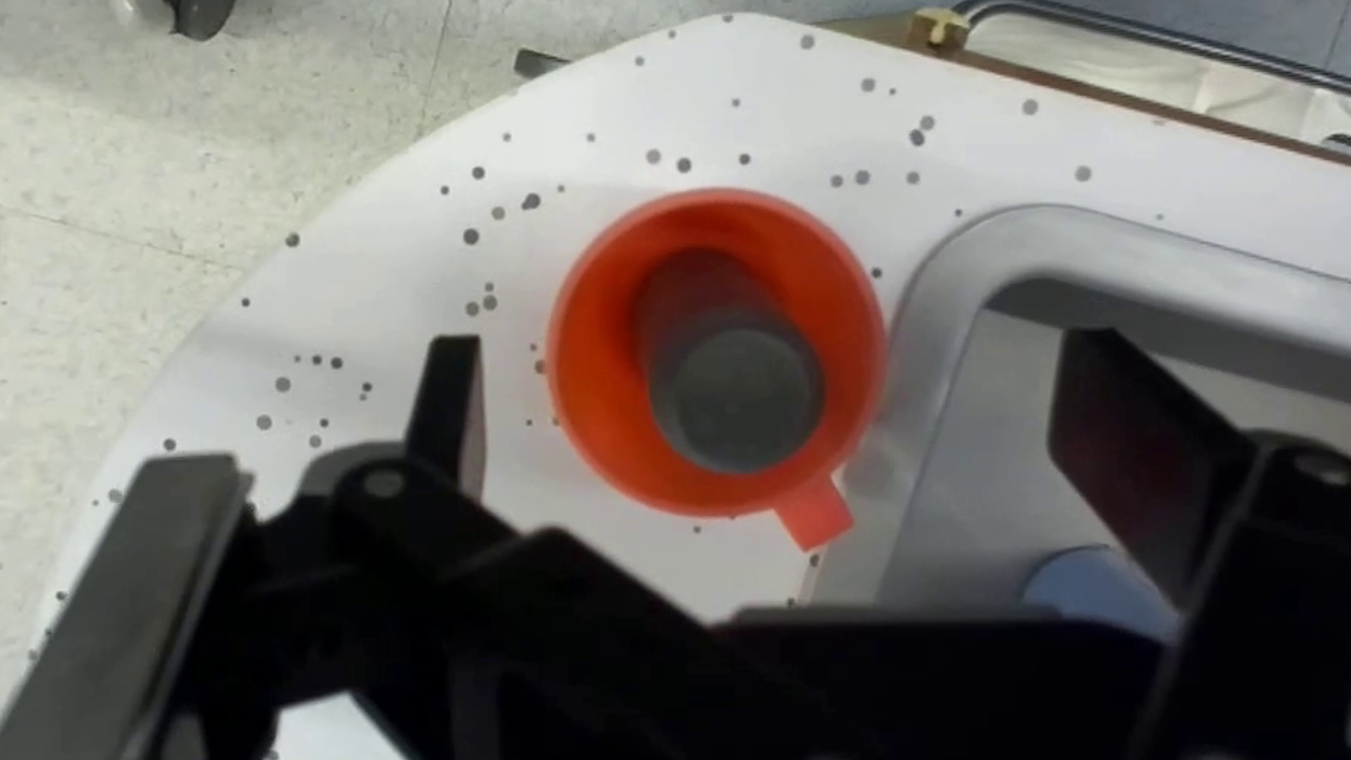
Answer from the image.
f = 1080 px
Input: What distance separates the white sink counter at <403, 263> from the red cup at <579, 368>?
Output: 5.7 centimeters
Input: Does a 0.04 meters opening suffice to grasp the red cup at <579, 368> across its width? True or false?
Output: False
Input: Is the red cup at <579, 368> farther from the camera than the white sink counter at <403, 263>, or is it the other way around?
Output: The white sink counter
